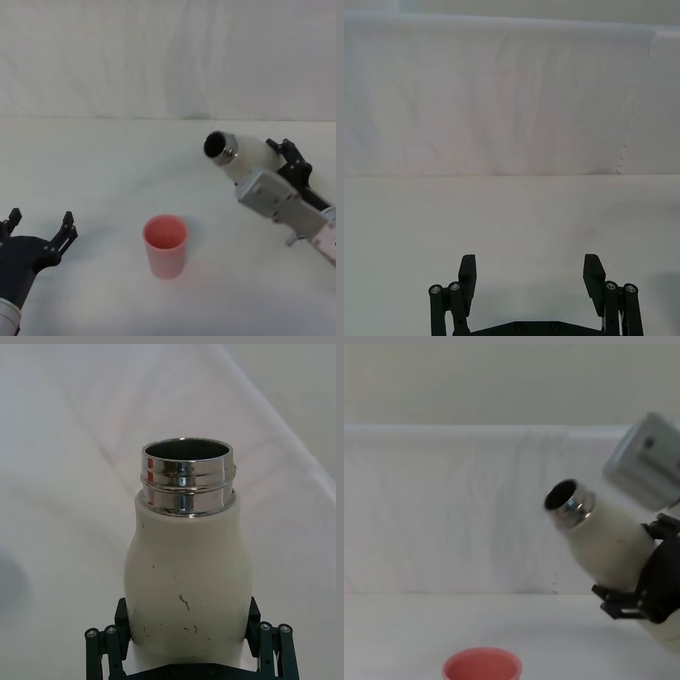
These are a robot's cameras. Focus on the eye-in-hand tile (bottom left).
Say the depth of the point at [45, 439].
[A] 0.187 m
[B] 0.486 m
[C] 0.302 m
B
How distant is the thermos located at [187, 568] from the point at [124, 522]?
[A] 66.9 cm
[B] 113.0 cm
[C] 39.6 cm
C
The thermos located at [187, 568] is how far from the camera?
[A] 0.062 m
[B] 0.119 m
B
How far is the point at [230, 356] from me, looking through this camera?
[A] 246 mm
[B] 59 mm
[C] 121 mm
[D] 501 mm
D
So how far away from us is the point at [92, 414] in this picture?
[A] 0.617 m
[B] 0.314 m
A
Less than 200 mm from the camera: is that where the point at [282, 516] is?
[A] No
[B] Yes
A
